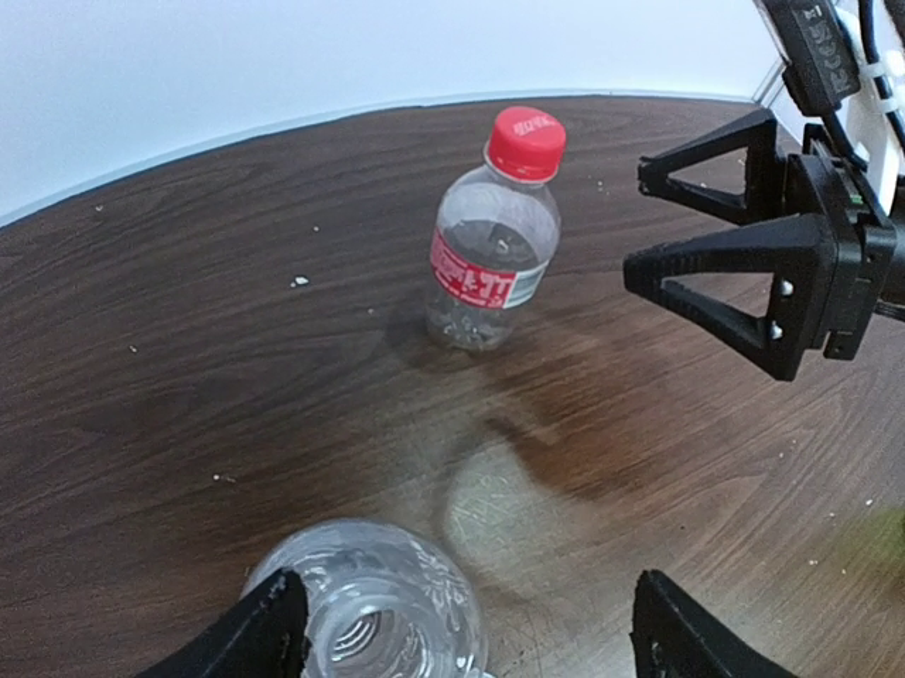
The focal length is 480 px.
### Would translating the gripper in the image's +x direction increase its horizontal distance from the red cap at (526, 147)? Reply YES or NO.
NO

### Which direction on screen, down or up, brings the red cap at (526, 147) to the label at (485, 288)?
down

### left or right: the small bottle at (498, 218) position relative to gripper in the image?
right

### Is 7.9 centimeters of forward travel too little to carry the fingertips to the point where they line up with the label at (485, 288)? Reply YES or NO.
YES

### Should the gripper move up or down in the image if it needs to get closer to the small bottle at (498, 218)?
up

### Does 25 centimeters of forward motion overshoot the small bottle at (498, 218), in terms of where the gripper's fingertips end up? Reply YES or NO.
YES

